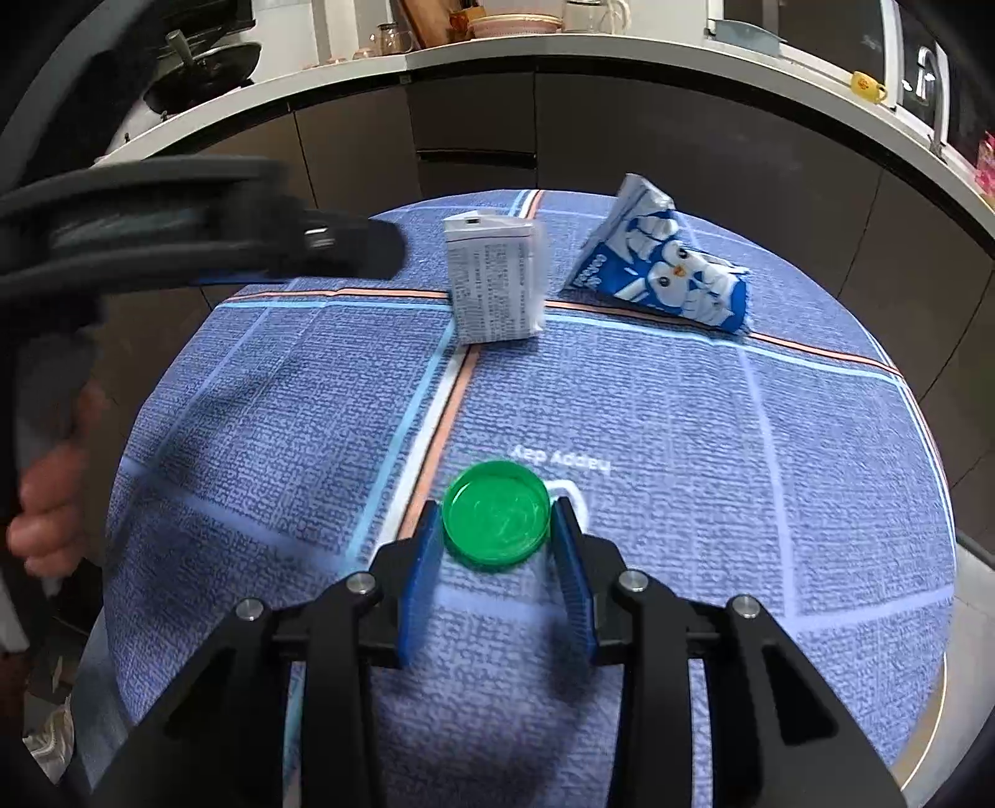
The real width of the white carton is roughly 4.5 centimetres.
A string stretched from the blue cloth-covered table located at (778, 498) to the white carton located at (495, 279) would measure 15.5 centimetres.
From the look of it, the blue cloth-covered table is 12.7 centimetres from the camera.
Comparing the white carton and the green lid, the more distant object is the white carton.
